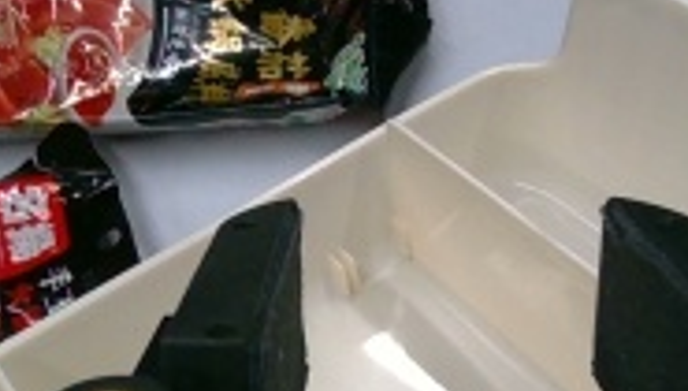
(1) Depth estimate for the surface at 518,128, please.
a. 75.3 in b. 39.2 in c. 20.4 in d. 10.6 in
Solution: d
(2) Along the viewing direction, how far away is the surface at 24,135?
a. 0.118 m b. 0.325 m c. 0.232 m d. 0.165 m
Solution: b
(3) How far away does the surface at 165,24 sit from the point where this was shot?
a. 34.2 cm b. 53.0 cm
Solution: a
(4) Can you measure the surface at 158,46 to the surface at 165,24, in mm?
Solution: 13 mm
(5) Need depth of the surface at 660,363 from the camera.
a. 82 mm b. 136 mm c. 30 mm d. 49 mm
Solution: a
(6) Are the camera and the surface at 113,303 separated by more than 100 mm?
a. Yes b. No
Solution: a
